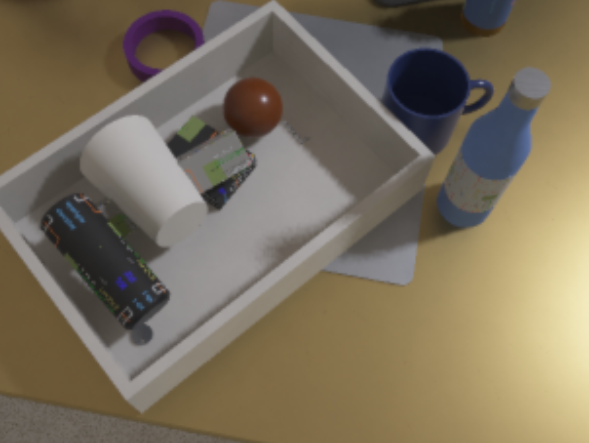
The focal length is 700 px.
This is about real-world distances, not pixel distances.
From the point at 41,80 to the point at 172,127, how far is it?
0.172 metres

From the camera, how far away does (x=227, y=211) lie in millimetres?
765

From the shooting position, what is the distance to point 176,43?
0.860m

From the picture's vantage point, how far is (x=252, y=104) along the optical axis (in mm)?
746

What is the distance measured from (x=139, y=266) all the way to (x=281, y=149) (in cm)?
22.9

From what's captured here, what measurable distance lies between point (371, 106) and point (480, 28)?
22.4cm

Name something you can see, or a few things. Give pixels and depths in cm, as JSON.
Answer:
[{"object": "bottle", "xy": [492, 153], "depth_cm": 63.4}]

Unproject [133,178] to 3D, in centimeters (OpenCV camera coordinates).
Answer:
(-15.4, -4.1, 67.5)

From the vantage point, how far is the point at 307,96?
82.6 cm

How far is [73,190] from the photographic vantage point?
30.39 inches

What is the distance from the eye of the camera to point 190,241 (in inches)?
29.56

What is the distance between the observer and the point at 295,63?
0.823m

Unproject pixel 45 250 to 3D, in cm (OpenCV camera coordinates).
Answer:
(-26.2, 3.1, 74.3)

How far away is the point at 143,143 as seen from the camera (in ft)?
2.264
